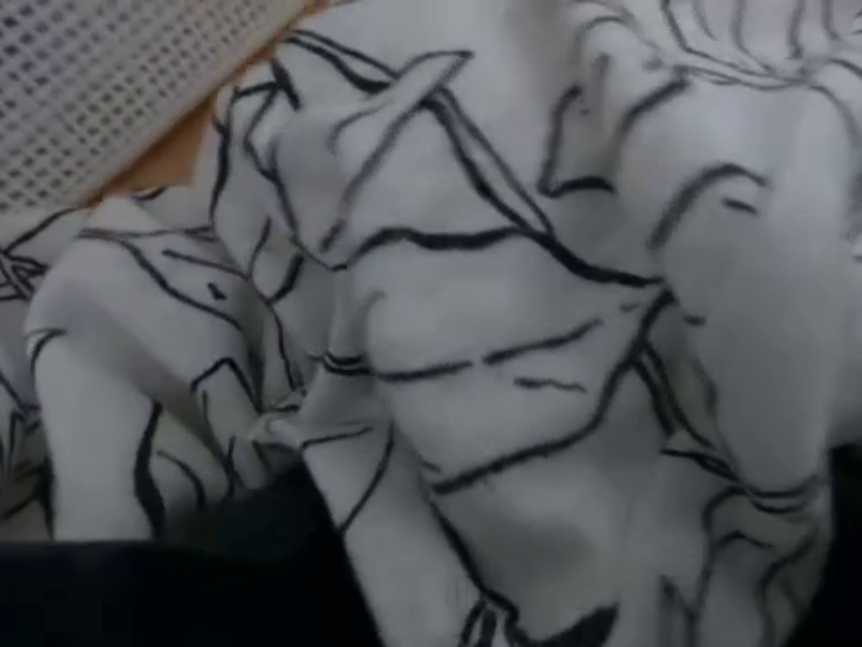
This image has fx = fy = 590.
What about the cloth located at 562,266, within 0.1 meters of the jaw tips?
yes
